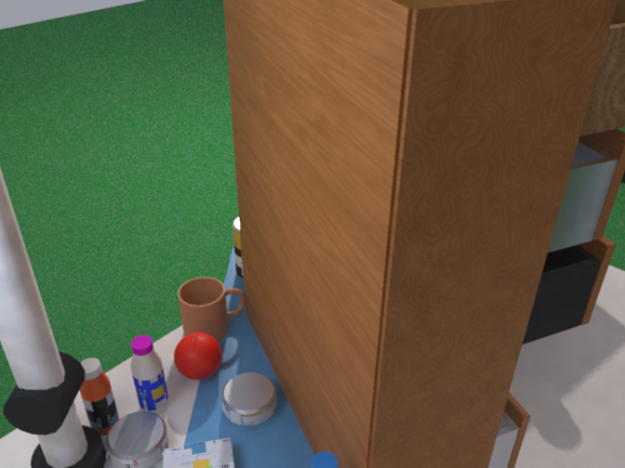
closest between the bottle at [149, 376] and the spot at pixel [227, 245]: bottle at [149, 376]
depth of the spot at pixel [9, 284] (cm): 66.5
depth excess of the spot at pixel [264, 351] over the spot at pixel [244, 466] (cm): 18.8
